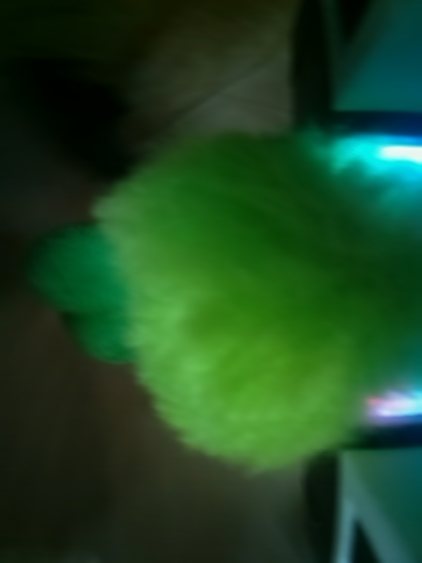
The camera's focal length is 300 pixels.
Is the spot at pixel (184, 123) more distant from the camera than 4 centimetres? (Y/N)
Y.
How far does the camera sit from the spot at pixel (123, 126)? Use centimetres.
9.8 centimetres.
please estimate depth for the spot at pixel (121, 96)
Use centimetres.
9.2 centimetres.
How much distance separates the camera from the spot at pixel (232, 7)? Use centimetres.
8.8 centimetres.
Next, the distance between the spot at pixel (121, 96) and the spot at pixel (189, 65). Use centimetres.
2.4 centimetres.
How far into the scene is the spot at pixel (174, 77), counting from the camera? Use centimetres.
9.4 centimetres.
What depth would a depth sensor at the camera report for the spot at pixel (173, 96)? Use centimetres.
9.8 centimetres.
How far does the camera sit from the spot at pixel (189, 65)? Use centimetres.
9.4 centimetres.
